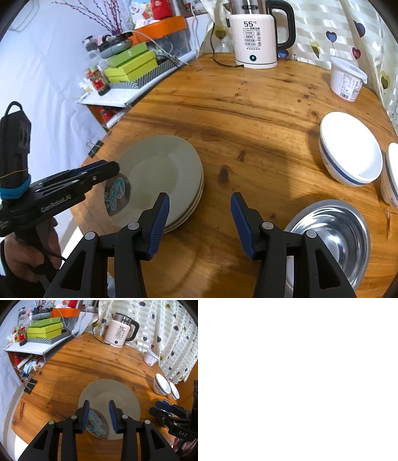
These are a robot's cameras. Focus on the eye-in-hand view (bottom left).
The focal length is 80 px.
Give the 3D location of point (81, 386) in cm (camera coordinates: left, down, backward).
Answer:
(4.8, 1.0, -20.8)

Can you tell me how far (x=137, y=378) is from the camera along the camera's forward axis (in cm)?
30.0

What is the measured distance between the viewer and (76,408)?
0.548 ft

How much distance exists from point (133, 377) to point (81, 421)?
289 mm

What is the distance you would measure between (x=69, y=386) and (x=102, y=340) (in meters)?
0.44

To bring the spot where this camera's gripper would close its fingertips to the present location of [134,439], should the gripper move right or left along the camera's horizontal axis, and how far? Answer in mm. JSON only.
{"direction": "right", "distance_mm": 30}

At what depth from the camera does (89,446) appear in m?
0.12

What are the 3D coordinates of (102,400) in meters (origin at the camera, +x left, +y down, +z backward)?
(-0.010, 0.042, -0.174)

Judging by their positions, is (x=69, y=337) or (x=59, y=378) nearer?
(x=59, y=378)

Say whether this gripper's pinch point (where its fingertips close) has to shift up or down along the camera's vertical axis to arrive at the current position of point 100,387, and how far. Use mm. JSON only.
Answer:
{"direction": "up", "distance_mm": 24}

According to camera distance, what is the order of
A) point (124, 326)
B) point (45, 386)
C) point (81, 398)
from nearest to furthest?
point (81, 398), point (45, 386), point (124, 326)

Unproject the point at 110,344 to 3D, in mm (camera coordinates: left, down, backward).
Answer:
(-79, -253, -459)

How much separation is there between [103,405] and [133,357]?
406 millimetres

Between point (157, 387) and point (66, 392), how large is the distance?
332 millimetres

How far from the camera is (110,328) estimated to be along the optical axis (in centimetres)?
39.7

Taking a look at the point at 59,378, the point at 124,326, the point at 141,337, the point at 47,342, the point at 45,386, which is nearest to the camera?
the point at 45,386

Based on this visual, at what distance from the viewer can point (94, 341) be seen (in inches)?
17.38

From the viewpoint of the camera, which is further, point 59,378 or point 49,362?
point 49,362

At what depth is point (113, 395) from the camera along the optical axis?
18.9 centimetres

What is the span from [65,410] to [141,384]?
0.30 metres

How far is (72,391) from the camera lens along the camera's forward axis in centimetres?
19.3

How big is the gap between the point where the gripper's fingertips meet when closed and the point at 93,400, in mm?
38

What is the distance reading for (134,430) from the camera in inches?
2.11

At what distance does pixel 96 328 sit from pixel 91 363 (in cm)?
50.5

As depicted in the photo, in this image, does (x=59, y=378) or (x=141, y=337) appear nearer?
(x=59, y=378)

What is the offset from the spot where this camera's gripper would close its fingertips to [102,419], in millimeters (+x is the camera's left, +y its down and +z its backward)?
(-8, 39, -12)

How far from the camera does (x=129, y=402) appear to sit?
180 millimetres
